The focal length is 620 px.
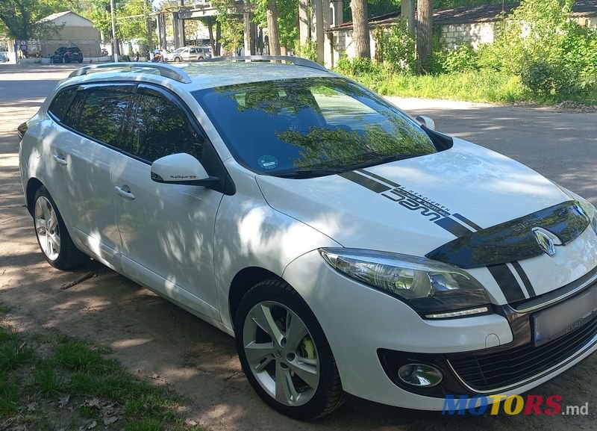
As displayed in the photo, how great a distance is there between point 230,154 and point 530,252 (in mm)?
1704

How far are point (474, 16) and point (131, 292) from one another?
2925 cm

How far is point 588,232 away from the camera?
10.6 ft

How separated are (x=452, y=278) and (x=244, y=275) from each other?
113cm

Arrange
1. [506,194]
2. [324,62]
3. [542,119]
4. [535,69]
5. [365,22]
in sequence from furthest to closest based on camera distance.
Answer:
[324,62]
[365,22]
[535,69]
[542,119]
[506,194]

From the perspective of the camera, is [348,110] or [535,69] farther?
[535,69]

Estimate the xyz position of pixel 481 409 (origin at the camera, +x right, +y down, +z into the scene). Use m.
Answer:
(0.81, 0.86, 2.75)

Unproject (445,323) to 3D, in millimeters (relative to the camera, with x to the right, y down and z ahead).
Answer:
(621, 455, 2633)

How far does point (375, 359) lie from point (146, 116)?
243 centimetres

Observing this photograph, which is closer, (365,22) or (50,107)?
(50,107)

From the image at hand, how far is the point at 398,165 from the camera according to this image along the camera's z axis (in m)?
3.65

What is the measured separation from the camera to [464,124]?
14055 mm

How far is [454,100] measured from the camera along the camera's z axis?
65.6ft

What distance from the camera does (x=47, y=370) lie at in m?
3.64

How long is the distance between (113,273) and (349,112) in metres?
2.60

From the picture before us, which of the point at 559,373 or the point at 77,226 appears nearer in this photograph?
the point at 559,373

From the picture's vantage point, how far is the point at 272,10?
3506cm

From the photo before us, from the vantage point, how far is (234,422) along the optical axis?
320cm

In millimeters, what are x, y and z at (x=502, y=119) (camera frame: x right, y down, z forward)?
(4828, -2277, 14711)

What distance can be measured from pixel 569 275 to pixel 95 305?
345 cm

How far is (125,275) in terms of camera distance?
4.50 meters

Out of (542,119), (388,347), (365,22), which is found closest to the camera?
(388,347)

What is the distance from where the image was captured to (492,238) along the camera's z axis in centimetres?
286
